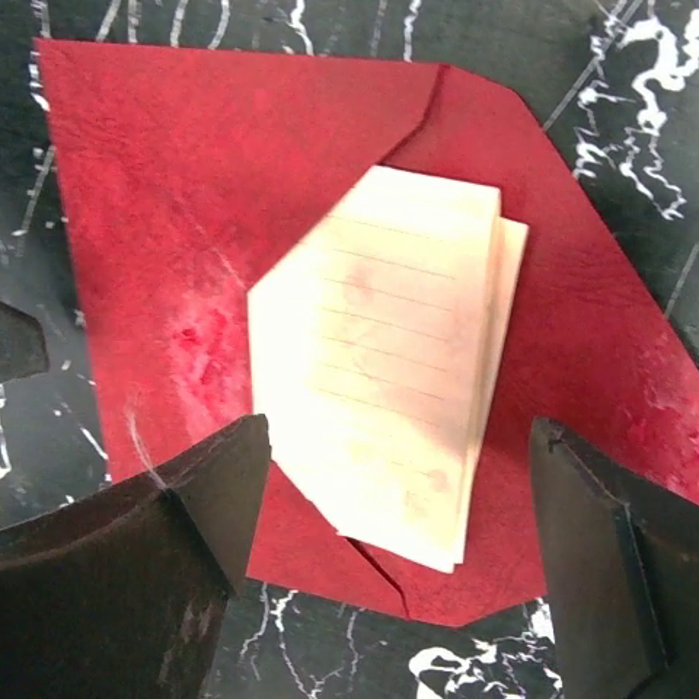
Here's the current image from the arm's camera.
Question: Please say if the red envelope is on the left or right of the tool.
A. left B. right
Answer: A

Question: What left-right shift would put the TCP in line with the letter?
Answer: left by 0.3 cm

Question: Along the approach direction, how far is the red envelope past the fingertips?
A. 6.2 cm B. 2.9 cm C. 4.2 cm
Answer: A

